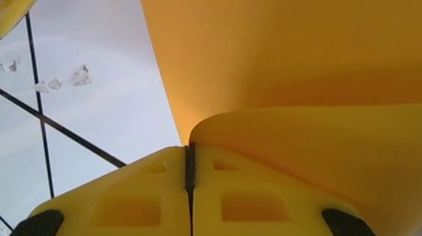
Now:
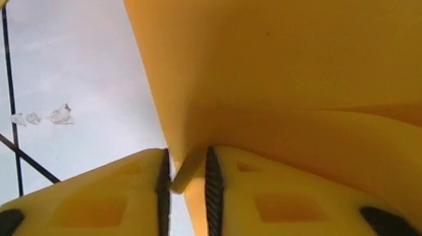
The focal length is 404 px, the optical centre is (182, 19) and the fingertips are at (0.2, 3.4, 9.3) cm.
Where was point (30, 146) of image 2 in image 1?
[53, 111]
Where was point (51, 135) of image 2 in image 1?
[72, 98]
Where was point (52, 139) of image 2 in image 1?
[73, 102]
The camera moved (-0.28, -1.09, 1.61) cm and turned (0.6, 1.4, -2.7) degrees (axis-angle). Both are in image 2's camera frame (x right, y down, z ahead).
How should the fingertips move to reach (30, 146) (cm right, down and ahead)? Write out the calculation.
Same point in image 1: (53, 111)
Lens distortion: small
With the camera's turn undone = (53, 111) rotated by (-0.6, -1.4, 2.7) degrees = (37, 110)
Disparity in y = 110 - 146 = -36 px
Pixels from centre = 110 - 19 = 91 px
Depth = (focal length · move down - pixels from centre · move ahead) / disparity = (404 · (-1.09) - 91 · 1.61) / (-36) = (-440.36 - 146.51) / (-36) = -586.87 / (-36) = 16.3 cm
Right of the camera = (x - centre x) · depth / focal length = (30 - 182) · 16.3 / 404 = -6.1 cm
Down from the camera = (y - centre y) · depth / focal length = (146 - 19) · 16.3 / 404 = 5.1 cm
Offset = (right, down, depth) - fingertips = (-6.1, 5.1, 16.3) - (0.2, 3.4, 9.3) = (-6.3, 1.7, 7.0) cm
Between the fingers? no
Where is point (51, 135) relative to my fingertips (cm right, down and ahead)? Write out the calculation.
Same point in image 1: (72, 98)
Lens distortion: small
With the camera's turn undone = (72, 98) rotated by (-0.6, -1.4, 2.7) degrees = (57, 97)
Disparity in y = 97 - 135 = -38 px
Pixels from centre = 97 - 19 = 78 px
Depth = (focal length · move down - pixels from centre · move ahead) / disparity = (404 · (-1.09) - 78 · 1.61) / (-38) = (-440.36 - 125.58) / (-38) = -565.94 / (-38) = 14.9 cm
Right of the camera = (x - centre x) · depth / focal length = (51 - 182) · 14.9 / 404 = -4.8 cm
Down from the camera = (y - centre y) · depth / focal length = (135 - 19) · 14.9 / 404 = 4.3 cm
Offset = (right, down, depth) - fingertips = (-4.8, 4.3, 14.9) - (0.2, 3.4, 9.3) = (-5.0, 0.9, 5.6) cm
Between the fingers? no
